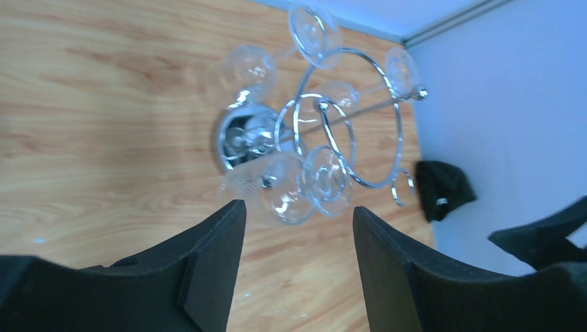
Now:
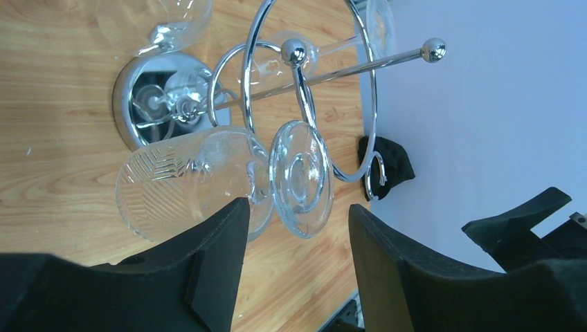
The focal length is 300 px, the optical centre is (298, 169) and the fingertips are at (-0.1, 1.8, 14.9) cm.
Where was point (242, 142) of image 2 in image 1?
[294, 161]
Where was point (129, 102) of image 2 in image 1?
[222, 141]
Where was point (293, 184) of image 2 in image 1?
[321, 185]
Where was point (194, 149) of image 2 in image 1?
[263, 168]
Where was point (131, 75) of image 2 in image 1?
[224, 122]
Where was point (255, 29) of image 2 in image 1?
[300, 86]
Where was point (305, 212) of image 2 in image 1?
[328, 202]
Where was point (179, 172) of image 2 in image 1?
[255, 185]
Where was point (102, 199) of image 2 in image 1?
[204, 210]
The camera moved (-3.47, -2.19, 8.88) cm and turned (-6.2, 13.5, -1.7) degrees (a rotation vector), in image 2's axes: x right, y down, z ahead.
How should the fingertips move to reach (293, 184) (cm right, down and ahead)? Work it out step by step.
In image 1: (321, 185)
Lens distortion: small
Corrected for the turn = (321, 185) rotated by (6.2, -13.5, 1.7) degrees = (250, 152)
Disparity in x = 250 − 293 = -43 px
Pixels from centre = 250 − 298 = -48 px
Depth = (focal length × move right − pixels from centre × move ahead) ÷ disparity = (300 × (-3.47) − (-48) × 8.88) ÷ (-43) = (-1041 − (-426.24)) ÷ (-43) = -614.76 ÷ (-43) = 14.3 cm
Right of the camera = (x − centre x) × depth ÷ focal length = (293 − 298) × 14.3 ÷ 300 = -0.2 cm
Down from the camera = (y − centre y) × depth ÷ focal length = (184 − 169) × 14.3 ÷ 300 = 0.7 cm
Offset = (right, down, depth) − fingertips = (-0.2, 0.7, 14.3) − (-0.1, 1.8, 14.9) = (-0.1, -1.1, -0.6) cm
Would the fingertips close on that exact spot? maybe
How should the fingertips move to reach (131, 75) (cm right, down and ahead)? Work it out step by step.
In image 1: (224, 122)
Lens distortion: small
Corrected for the turn = (224, 122) rotated by (6.2, -13.5, 1.7) degrees = (142, 78)
Disparity in x = 142 − 131 = 11 px
Pixels from centre = 142 − 298 = -156 px
Depth = (focal length × move right − pixels from centre × move ahead) ÷ disparity = (300 × (-3.47) − (-156) × 8.88) ÷ 11 = (-1041 − (-1385.28)) ÷ 11 = 344.28 ÷ 11 = 31.3 cm
Right of the camera ≈ -17.6 cm
Down from the camera ≈ -9.8 cm
Offset = (right, down, depth) − fingertips = (-17.6, -9.8, 31.3) − (-0.1, 1.8, 14.9) = (-17.5, -11.6, 16.4) cm
Would the fingertips close on that exact spot? no
